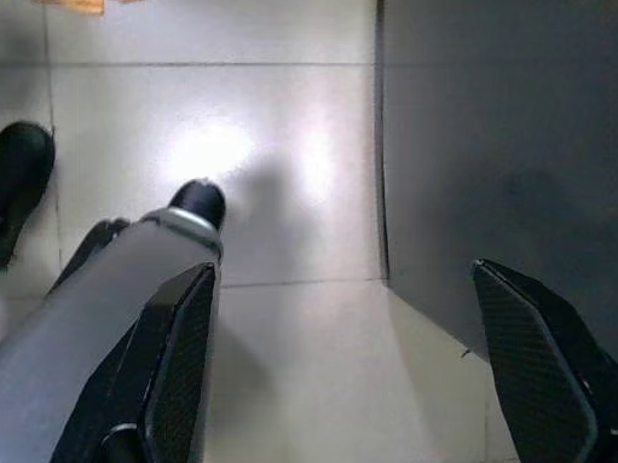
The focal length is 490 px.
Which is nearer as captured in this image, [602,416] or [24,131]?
[602,416]

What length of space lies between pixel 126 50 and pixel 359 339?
479 mm

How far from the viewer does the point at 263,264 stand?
643mm

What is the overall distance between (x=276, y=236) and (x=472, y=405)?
375mm

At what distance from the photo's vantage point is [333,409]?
679mm

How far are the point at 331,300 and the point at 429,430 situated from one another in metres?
0.240

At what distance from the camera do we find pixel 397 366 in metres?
0.684

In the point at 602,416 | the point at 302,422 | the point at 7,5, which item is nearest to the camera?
the point at 602,416

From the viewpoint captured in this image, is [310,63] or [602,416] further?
[310,63]

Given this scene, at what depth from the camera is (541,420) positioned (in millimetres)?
84

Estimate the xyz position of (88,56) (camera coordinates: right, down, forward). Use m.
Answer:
(-0.269, -0.214, 0.577)

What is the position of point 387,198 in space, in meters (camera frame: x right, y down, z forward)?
(0.096, -0.040, 0.604)

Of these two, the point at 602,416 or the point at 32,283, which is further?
the point at 32,283

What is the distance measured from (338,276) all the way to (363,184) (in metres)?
0.127

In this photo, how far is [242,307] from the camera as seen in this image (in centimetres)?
64.6

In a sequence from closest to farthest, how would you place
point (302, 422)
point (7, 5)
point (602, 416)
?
point (602, 416)
point (7, 5)
point (302, 422)

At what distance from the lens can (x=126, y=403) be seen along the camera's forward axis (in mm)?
71

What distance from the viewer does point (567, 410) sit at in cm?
7.6

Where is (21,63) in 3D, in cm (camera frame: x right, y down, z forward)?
(-34.7, -20.3, 56.7)

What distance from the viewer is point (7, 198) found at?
55.6cm

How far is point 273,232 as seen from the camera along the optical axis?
2.099ft

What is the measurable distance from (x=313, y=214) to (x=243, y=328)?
176 mm
